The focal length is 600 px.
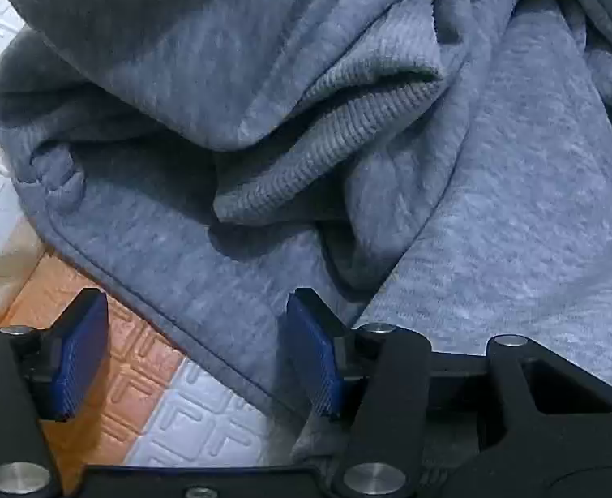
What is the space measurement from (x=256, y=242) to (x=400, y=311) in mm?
50

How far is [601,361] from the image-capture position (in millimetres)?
165

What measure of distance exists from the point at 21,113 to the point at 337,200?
4.03 inches

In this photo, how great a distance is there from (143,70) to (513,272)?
131 mm

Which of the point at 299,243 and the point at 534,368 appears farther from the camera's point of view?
the point at 299,243

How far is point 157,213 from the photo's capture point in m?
0.187

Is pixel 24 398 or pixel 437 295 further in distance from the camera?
pixel 437 295

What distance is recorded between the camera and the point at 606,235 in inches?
8.24

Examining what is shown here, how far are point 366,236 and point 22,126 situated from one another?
111mm

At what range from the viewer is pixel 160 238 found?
0.609ft

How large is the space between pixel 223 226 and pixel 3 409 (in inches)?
4.91

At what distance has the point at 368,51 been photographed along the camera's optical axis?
0.158 meters

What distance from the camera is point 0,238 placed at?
0.608 ft

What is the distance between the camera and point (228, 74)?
150 millimetres

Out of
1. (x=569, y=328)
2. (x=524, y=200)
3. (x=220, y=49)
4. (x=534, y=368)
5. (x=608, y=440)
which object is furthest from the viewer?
(x=524, y=200)

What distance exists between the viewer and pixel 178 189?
18.9 cm

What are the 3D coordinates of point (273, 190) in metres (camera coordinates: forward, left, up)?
(0.171, 0.009, 0.017)

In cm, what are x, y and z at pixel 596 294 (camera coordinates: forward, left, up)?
(18.5, -9.7, -1.8)

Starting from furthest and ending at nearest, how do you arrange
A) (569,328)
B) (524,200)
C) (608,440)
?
(524,200) → (569,328) → (608,440)

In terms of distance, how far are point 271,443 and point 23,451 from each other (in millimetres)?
127

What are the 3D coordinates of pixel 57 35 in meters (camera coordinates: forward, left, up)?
(0.134, 0.061, 0.052)

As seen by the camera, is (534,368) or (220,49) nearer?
(534,368)

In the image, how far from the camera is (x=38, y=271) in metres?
0.183
